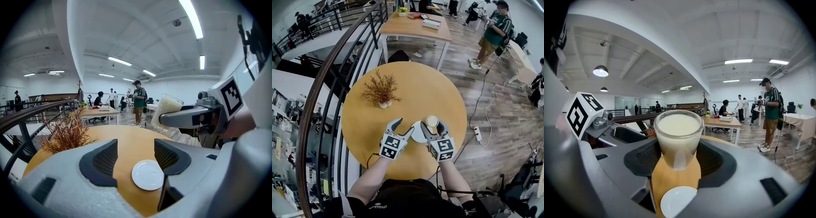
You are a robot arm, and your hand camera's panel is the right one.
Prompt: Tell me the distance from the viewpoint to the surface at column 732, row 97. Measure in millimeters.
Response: 4796

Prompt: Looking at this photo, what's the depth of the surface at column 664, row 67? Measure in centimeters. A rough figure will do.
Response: 355

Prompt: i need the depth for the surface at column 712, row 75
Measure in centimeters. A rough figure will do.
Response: 466

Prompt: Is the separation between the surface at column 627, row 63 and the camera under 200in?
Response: yes

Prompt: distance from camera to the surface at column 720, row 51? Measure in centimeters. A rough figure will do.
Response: 221

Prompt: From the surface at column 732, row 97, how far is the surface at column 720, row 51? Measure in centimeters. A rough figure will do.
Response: 408

